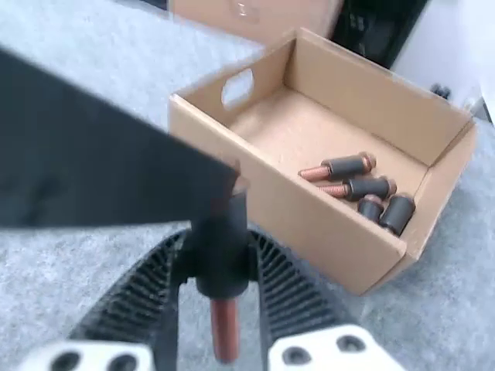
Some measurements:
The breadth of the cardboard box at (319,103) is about 20.1 cm.
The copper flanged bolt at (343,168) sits 30.6 cm from the camera.
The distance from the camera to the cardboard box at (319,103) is 39.0 cm.
